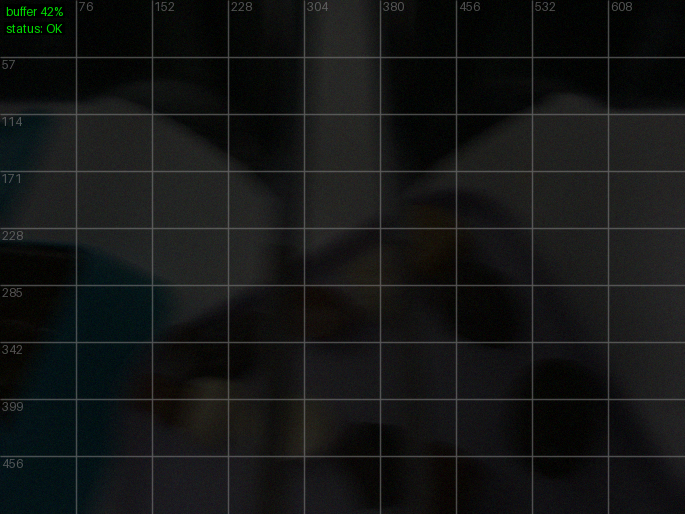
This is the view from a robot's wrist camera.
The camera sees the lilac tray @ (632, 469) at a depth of 14.1 cm.
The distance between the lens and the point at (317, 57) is 31.4 cm.
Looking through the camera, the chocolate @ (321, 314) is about 19.8 cm away.
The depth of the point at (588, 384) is 14.2 cm.
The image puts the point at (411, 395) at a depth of 9.9 cm.
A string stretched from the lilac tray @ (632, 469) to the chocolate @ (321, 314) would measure 11.9 cm.
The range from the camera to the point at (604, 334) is 16.3 cm.
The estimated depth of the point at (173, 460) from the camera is 22.4 cm.
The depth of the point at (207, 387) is 21.3 cm.
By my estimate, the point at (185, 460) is 22.1 cm from the camera.
